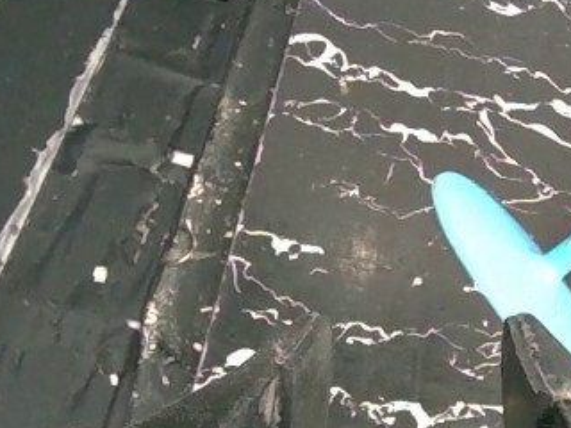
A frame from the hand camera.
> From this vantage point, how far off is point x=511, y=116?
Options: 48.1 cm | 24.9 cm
48.1 cm
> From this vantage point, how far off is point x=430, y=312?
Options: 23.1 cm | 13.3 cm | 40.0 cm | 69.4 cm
40.0 cm
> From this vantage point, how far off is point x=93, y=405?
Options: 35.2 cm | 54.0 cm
35.2 cm
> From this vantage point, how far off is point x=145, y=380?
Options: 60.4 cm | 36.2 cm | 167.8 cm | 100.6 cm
36.2 cm
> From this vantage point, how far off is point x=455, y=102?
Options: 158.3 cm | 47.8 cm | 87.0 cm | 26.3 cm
47.8 cm
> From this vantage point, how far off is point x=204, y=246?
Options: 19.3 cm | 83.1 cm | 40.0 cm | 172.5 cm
40.0 cm
